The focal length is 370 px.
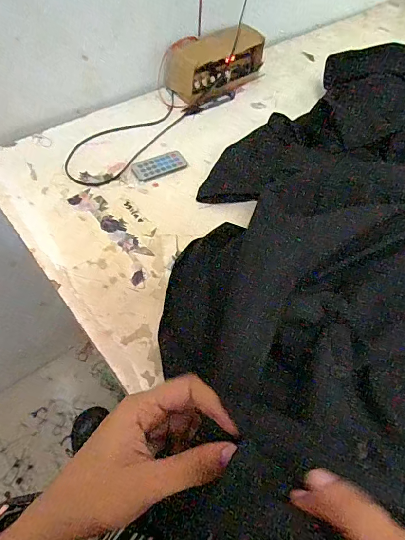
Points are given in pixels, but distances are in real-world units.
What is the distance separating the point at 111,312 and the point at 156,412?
0.773 ft

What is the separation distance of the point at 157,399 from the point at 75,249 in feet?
1.04

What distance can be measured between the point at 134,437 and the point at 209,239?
0.932 feet

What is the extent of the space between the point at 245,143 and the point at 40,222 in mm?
337

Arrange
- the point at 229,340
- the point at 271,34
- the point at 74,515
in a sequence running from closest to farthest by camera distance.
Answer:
1. the point at 74,515
2. the point at 229,340
3. the point at 271,34

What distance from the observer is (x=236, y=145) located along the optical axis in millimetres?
600

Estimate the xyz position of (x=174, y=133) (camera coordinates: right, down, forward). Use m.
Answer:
(-0.050, -0.237, 0.647)

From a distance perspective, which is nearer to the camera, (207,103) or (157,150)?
(157,150)

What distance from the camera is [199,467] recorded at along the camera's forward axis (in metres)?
0.22

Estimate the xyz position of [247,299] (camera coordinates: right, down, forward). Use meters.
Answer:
(0.051, 0.033, 0.422)

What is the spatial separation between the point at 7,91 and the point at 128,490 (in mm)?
596

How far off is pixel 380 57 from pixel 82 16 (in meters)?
0.49

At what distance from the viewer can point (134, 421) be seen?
235 mm

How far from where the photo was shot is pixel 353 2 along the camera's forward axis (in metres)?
0.92

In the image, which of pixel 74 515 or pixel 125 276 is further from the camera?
pixel 125 276

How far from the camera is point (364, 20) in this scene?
0.91 metres

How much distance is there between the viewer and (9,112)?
596mm

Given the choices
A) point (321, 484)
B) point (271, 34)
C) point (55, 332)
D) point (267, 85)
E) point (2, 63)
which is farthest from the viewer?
point (55, 332)

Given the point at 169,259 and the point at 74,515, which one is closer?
the point at 74,515

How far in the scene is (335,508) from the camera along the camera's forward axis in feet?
0.59

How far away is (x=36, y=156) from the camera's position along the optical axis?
0.58 m

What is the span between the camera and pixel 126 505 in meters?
0.22

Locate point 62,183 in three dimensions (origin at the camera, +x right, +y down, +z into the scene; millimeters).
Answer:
(-211, -130, 562)
